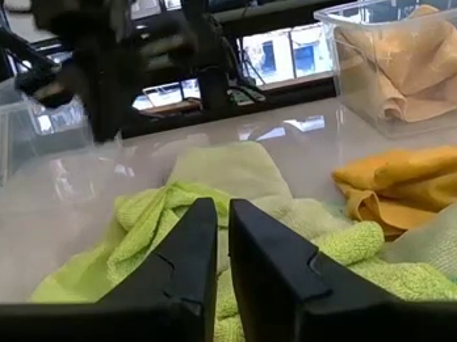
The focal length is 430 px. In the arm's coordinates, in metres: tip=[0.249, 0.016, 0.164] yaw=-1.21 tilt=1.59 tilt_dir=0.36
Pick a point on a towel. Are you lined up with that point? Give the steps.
Towel: pixel (401, 185)
Where the gripper would land if lowered straight down: below the picture
Error right in the picture ≈ 0.150 m
Error up in the picture ≈ 0.235 m
Picture right, in the arm's axes = (cos(yaw), sin(yaw)) = (cos(-1.21), sin(-1.21)) = (0.353, -0.936)
Picture up, in the arm's axes = (-sin(yaw), cos(yaw)) = (0.936, 0.353)
Move = error right * picture right + error up * picture up = 0.150 * (0.353, -0.936) + 0.235 * (0.936, 0.353) = (0.273, -0.057) m
New position = tip + move = (0.249, 0.016) + (0.273, -0.057) = (0.522, -0.041) m
Length of the move = sqrt(0.273^2 + (-0.057)^2) = 0.279 m
Lined up (within 0.02 m)? 0.279 >= 0.02, so no
